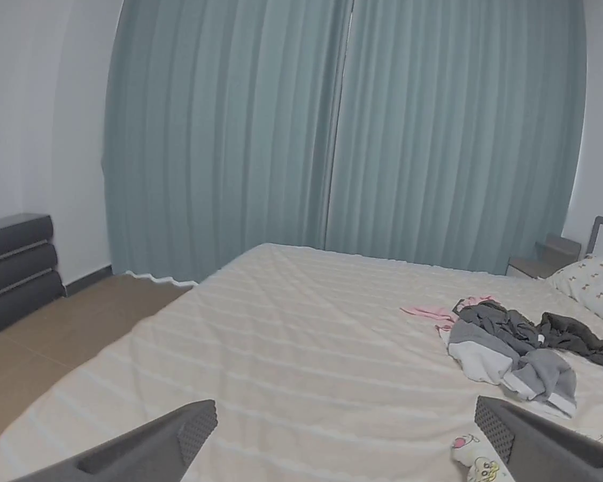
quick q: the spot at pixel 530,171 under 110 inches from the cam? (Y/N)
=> Y
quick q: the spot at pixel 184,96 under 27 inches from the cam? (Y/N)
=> N
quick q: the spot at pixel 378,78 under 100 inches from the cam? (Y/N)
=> Y
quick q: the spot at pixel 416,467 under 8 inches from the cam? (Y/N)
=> N
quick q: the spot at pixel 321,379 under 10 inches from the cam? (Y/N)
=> N
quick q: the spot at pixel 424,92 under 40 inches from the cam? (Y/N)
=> N
